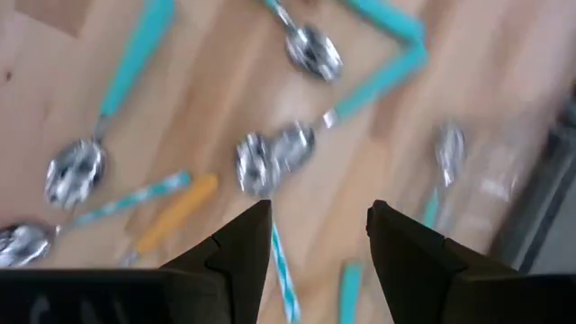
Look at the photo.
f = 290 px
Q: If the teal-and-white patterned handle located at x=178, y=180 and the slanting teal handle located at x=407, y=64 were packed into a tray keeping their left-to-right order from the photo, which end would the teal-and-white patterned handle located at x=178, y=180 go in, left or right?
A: left
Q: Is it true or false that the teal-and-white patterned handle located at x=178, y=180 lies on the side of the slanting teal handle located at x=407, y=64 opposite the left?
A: false
